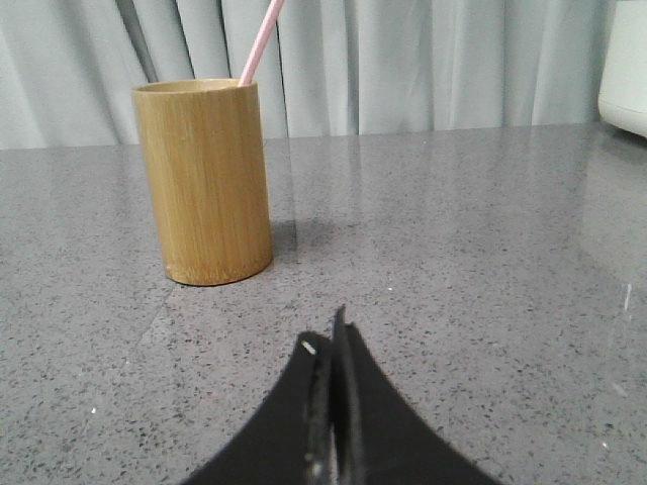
[request] Between the bamboo cylinder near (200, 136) and the pale pink chopstick, which lies closer to the gripper fingers?
a) the bamboo cylinder
b) the pale pink chopstick
[reply] a
